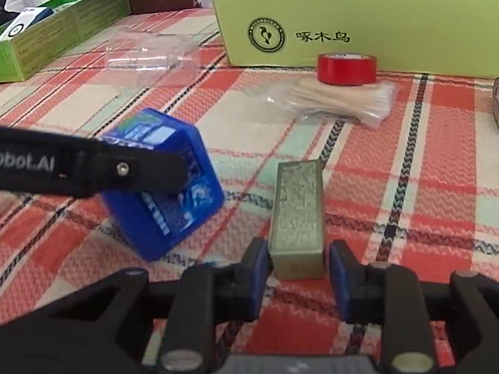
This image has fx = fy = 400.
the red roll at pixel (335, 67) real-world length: 4.4 cm.
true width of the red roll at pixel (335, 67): 2.4 cm.
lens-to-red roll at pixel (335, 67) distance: 28.4 cm.
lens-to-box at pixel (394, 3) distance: 27.8 cm.
